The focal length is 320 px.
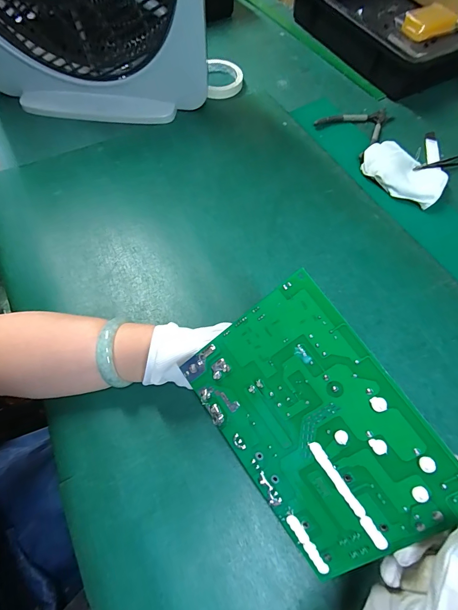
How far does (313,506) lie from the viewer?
246 mm

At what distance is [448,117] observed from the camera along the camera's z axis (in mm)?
572

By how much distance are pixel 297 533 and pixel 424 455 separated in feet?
0.380

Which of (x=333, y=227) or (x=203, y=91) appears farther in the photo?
(x=203, y=91)

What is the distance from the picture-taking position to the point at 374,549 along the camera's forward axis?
229 millimetres

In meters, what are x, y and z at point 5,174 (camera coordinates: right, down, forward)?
(-0.325, -0.191, 0.469)

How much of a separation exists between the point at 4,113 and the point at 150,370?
0.537m

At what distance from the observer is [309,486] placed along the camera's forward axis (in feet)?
0.806

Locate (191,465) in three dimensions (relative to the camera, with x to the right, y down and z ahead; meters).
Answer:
(-0.037, 0.159, 0.321)

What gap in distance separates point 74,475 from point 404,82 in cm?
77.9

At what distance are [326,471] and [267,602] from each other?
0.463 ft

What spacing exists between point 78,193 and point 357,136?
464 millimetres

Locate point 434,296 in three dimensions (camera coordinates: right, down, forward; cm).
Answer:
(26.5, -1.1, 40.1)

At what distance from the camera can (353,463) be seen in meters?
0.233

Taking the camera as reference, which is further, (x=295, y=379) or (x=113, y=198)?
(x=113, y=198)

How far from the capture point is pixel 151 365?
29.0cm

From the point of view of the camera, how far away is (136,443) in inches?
12.81

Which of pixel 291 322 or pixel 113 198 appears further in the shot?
pixel 113 198

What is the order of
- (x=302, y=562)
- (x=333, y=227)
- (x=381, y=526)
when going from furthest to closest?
(x=333, y=227)
(x=302, y=562)
(x=381, y=526)

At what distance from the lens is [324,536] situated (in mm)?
244

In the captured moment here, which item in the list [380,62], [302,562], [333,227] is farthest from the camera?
[380,62]

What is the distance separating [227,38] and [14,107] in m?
0.436

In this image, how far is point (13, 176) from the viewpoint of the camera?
0.469 m
